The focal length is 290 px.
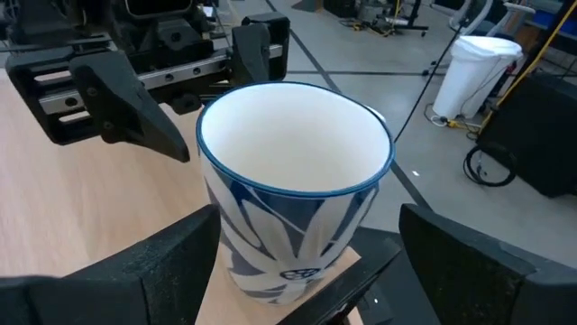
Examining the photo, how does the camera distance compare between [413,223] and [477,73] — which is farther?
[477,73]

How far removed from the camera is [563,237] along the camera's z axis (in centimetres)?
152.2

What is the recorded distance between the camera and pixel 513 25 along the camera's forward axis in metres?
2.709

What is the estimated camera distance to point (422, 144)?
2064mm

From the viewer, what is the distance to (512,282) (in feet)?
0.198

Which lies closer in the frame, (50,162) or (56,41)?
(50,162)

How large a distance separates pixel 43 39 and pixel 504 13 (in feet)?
11.501

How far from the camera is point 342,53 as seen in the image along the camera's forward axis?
10.719ft

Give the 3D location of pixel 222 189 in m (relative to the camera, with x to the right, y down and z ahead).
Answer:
(-0.024, 0.009, 0.111)

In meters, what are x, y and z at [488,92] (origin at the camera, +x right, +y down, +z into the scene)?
(1.608, -0.569, 2.296)

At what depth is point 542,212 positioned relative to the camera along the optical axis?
1655mm

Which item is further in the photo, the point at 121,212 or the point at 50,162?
the point at 50,162

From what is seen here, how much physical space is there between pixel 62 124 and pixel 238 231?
147mm

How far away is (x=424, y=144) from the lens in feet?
6.777

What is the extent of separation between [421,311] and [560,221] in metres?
1.199

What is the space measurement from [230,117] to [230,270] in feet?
0.275

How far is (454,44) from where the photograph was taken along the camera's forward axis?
2.133 meters
